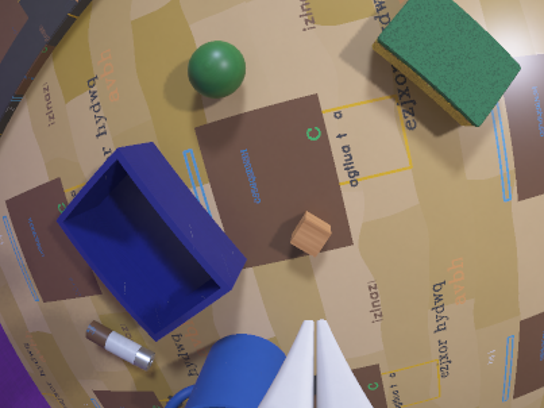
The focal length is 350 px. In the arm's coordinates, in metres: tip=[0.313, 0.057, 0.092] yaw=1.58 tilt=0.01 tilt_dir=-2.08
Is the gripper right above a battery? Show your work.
Battery: at (120, 345)
Spot straight below the gripper: (316, 232)
Gap right in the image ≈ -0.184 m
Gap up in the image ≈ -0.115 m
Image right, in the arm's axes = (cos(yaw), sin(yaw)) = (cos(1.58), sin(1.58)) = (-0.009, 1.000)
Image up, in the arm's axes = (-sin(yaw), cos(yaw)) = (-1.000, -0.009)
Move = gap right × image right + gap up × image up = -0.184 × (-0.009, 1.000) + (-0.115) × (-1.000, -0.009) = (0.117, -0.183) m
Target = tip + move = (0.313, 0.057) + (0.117, -0.183) = (0.430, -0.126) m
Length of the move = √(0.117² + (-0.183)²) = 0.217 m
Lined up (within 0.02 m)? 0.217 ≥ 0.02, so no
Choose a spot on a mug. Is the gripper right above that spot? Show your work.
Mug: at (226, 385)
Spot straight below the gripper: (316, 232)
Gap right in the image ≈ -0.065 m
Gap up in the image ≈ -0.099 m
Image right, in the arm's axes = (cos(yaw), sin(yaw)) = (cos(1.58), sin(1.58)) = (-0.009, 1.000)
Image up, in the arm's axes = (-sin(yaw), cos(yaw)) = (-1.000, -0.009)
Move = gap right × image right + gap up × image up = -0.065 × (-0.009, 1.000) + (-0.099) × (-1.000, -0.009) = (0.100, -0.064) m
Target = tip + move = (0.313, 0.057) + (0.100, -0.064) = (0.413, -0.007) m
Length of the move = √(0.100² + (-0.064)²) = 0.119 m
Lined up (within 0.02 m)? 0.119 ≥ 0.02, so no
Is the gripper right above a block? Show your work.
Block: at (311, 234)
Spot straight below the gripper: (316, 232)
Gap right in the image ≈ -0.004 m
Gap up in the image ≈ -0.001 m
Image right, in the arm's axes = (cos(yaw), sin(yaw)) = (cos(1.58), sin(1.58)) = (-0.009, 1.000)
Image up, in the arm's axes = (-sin(yaw), cos(yaw)) = (-1.000, -0.009)
Move = gap right × image right + gap up × image up = -0.004 × (-0.009, 1.000) + (-0.001) × (-1.000, -0.009) = (0.001, -0.004) m
Target = tip + move = (0.313, 0.057) + (0.001, -0.004) = (0.314, 0.053) m
Length of the move = √(0.001² + (-0.004)²) = 0.004 m
Lined up (within 0.02 m)? 0.004 < 0.02, so yes
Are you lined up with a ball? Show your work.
Ball: at (216, 69)
Spot straight below the gripper: (316, 232)
Gap right in the image ≈ -0.060 m
Gap up in the image ≈ 0.111 m
Image right, in the arm's axes = (cos(yaw), sin(yaw)) = (cos(1.58), sin(1.58)) = (-0.009, 1.000)
Image up, in the arm's axes = (-sin(yaw), cos(yaw)) = (-1.000, -0.009)
Move = gap right × image right + gap up × image up = -0.060 × (-0.009, 1.000) + 0.111 × (-1.000, -0.009) = (-0.110, -0.061) m
Target = tip + move = (0.313, 0.057) + (-0.110, -0.061) = (0.203, -0.004) m
Length of the move = √((-0.110)² + (-0.061)²) = 0.126 m
Lined up (within 0.02 m)? 0.126 ≥ 0.02, so no
